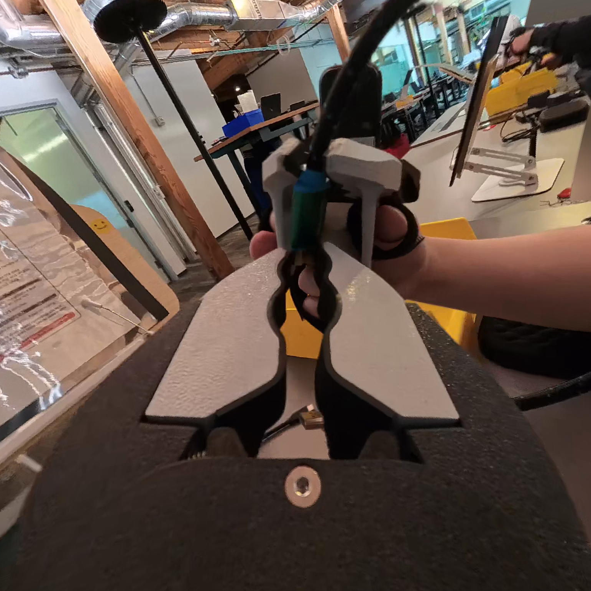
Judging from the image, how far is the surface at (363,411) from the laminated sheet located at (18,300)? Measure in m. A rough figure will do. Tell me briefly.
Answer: The distance from the surface at (363,411) to the laminated sheet located at (18,300) is 0.46m.
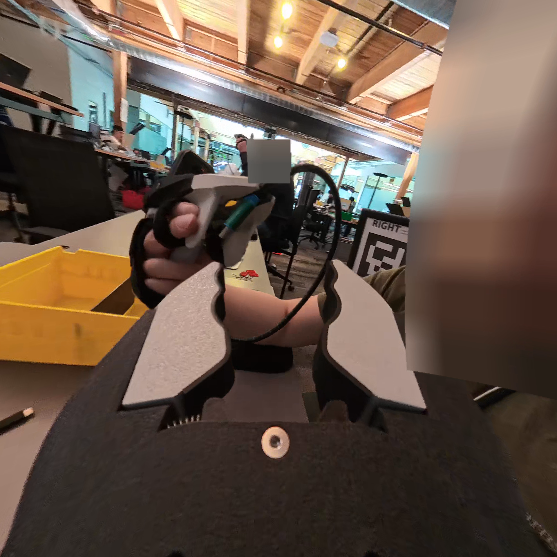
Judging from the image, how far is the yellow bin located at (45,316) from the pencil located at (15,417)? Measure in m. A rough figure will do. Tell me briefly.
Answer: The distance from the yellow bin located at (45,316) to the pencil located at (15,417) is 0.11m.
